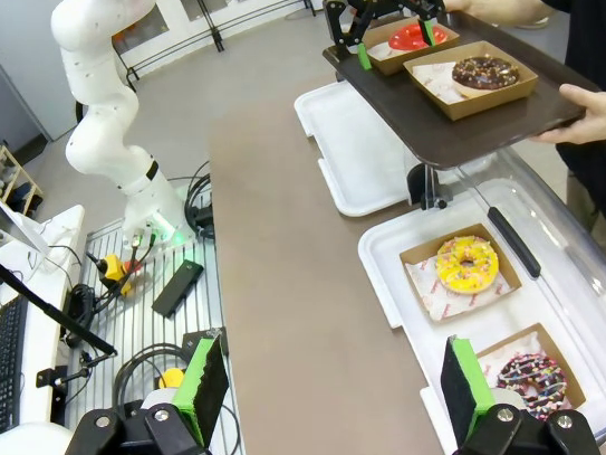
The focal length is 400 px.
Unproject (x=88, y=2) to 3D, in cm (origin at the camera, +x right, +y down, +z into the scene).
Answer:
(-38.4, -40.1, 57.2)

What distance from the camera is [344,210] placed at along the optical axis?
69.7cm

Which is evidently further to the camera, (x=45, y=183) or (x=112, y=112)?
(x=45, y=183)

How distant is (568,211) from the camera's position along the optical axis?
21.66 inches

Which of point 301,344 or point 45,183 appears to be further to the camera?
point 45,183

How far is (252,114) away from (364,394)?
2.605 feet

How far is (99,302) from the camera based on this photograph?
95.7 cm

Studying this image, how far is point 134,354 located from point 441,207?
2.253 feet

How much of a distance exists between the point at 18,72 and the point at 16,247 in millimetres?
2979

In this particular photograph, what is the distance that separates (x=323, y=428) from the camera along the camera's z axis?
0.50 m

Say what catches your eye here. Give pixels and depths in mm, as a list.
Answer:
- white lidded display tray (385,250): 632 mm
- yellow-iced donut (468,262): 557 mm
- sprinkled dark donut (534,373): 414 mm

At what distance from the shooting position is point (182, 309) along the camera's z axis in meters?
0.89

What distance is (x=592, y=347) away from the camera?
1.422ft

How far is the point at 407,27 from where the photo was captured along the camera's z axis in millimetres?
570

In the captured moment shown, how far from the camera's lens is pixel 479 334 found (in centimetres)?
50.4

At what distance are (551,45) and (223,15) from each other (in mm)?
2984

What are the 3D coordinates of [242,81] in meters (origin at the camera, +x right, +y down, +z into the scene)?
(-0.471, -1.136, 2.982)

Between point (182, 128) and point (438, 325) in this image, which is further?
point (182, 128)
